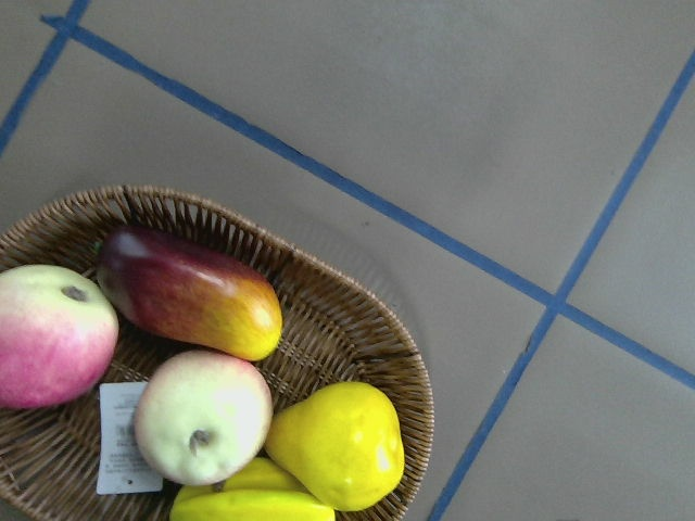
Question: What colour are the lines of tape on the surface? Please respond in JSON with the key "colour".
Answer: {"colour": "blue"}

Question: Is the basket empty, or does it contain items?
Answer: The basket contains several pieces of fruit.

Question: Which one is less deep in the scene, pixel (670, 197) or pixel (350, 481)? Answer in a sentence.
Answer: Pixel (350, 481) is in front.

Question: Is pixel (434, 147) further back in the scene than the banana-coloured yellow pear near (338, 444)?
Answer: Yes.

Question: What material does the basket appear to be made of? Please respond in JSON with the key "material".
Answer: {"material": "woven wicker"}

